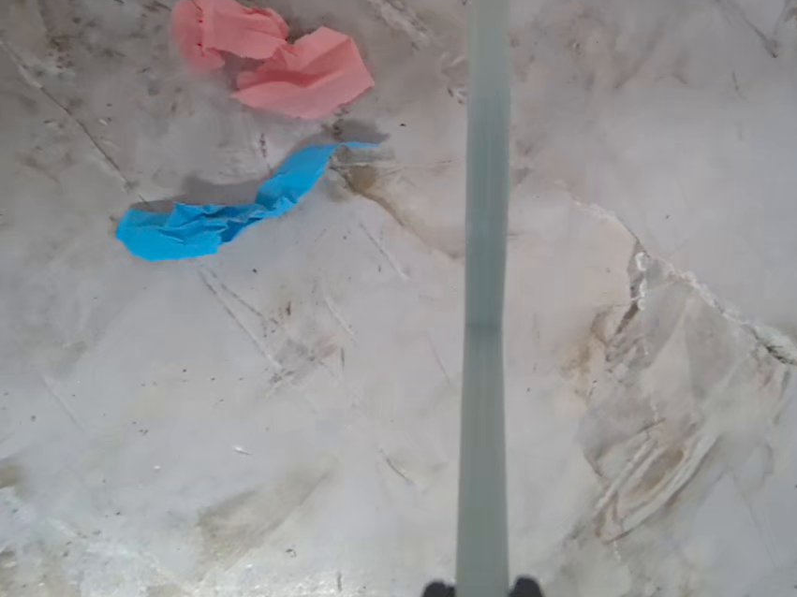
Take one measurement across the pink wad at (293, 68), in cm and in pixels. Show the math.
True span ≈ 8.1 cm
Edge pixels: (171, 30), (364, 91)
Span in the image = √((364 - 171)² + (91 - 30)²) = 202 px
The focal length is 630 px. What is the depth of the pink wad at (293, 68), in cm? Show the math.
Distance = focal length · true span / span in the image = 630 · 8.1 / 202 = 25.3 cm
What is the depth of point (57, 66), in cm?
25.1
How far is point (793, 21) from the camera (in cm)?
30.3
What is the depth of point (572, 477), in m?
0.285
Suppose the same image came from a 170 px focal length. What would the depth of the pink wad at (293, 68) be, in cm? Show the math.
Distance = focal length · true span / span in the image = 170 · 8.1 / 202 = 6.8 cm
